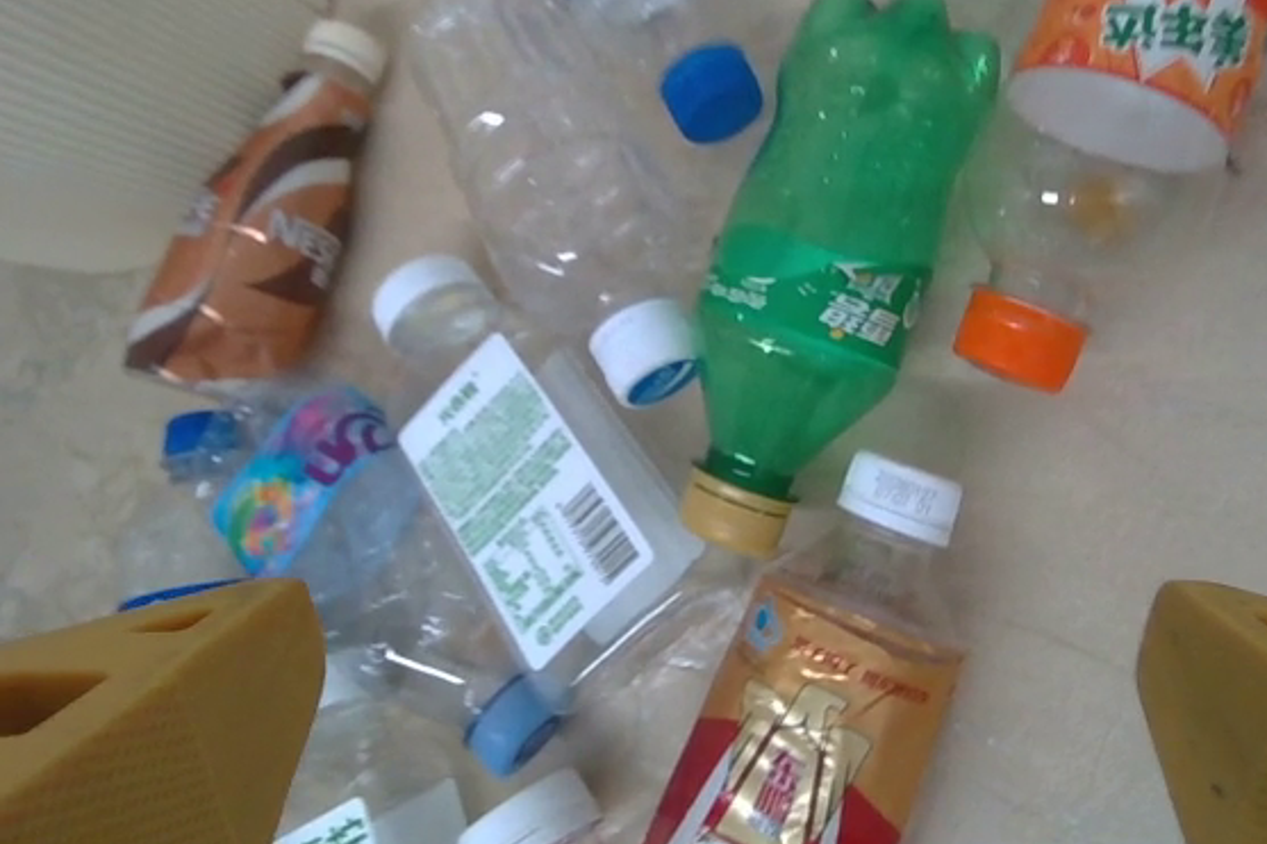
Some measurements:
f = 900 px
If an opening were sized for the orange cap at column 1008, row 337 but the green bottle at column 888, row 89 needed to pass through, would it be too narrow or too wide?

Too narrow

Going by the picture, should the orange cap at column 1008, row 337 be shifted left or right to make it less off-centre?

Left

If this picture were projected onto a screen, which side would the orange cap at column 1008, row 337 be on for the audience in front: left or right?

Right

